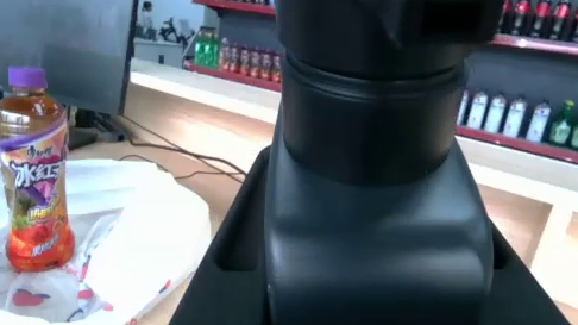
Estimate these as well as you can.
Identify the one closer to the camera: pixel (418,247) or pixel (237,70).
pixel (418,247)
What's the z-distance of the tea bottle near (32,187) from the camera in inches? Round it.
17 inches
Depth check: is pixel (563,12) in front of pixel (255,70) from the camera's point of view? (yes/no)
yes
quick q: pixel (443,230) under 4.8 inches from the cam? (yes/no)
yes
